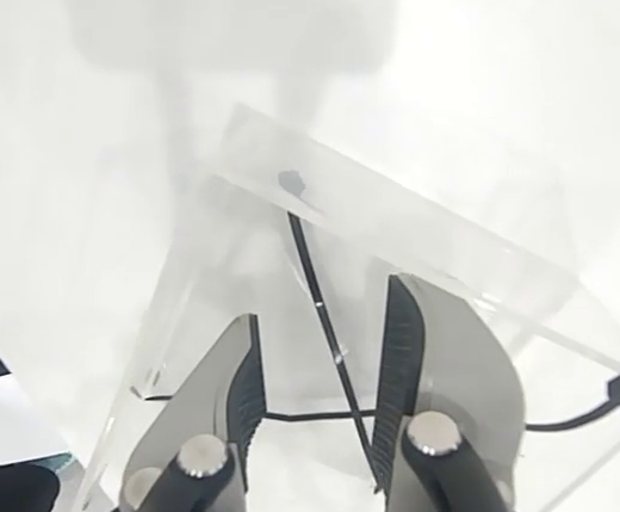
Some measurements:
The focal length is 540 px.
From the viewpoint of this photo, pixel 223,76 is 5 inches away.
Seen from the camera, pixel 389,34 lies at a depth of 5 inches.
Between pixel 413,375 and pixel 317,356, the one lying at greater depth is pixel 317,356.
Pixel 239,406 and pixel 389,34 sit about 3 inches from each other.
Depth comparison of pixel 239,406 and pixel 165,228: the farther is pixel 165,228.
Pixel 97,88 appears at a camera distance of 5 inches.
